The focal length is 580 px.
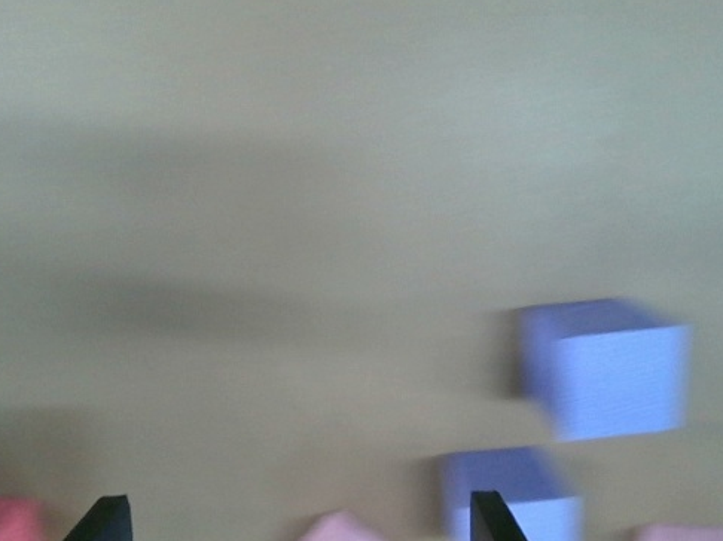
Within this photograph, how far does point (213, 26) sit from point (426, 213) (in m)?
0.16

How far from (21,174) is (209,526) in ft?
0.85

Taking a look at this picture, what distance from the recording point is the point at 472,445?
1.246ft

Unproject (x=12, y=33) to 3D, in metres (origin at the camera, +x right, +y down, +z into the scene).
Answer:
(-0.195, -0.133, 0.317)

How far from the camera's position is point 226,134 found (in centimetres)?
33.2

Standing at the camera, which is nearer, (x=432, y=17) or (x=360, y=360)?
(x=432, y=17)

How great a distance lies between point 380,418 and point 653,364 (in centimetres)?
16.4

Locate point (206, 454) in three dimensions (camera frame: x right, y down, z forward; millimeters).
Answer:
(-104, 123, 376)

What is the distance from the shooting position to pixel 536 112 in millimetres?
333

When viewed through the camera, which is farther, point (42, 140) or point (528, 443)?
point (528, 443)

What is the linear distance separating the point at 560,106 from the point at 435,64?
7.5cm

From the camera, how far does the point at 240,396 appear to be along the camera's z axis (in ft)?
1.21

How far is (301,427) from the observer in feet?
1.23

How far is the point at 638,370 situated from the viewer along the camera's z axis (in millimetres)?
310

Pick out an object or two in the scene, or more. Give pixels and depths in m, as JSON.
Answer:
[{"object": "purple blocks", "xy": [604, 366], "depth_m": 0.309}]

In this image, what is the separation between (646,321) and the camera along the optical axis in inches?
12.45

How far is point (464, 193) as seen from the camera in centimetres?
34.3

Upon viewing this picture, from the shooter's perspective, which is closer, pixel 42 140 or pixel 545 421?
pixel 42 140
